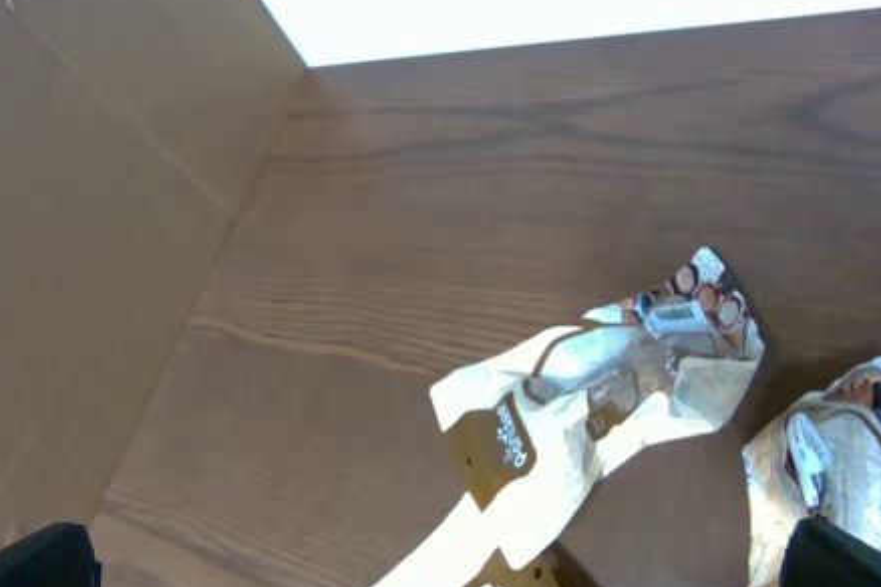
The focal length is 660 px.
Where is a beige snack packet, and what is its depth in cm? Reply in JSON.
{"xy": [622, 382], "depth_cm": 41.2}
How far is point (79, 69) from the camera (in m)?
0.559
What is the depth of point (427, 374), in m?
0.523
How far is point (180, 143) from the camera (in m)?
0.651
